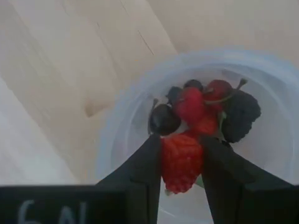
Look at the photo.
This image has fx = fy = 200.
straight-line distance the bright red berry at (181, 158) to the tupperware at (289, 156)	5 inches.
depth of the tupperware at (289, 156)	6 inches.
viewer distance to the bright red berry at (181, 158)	4 inches.
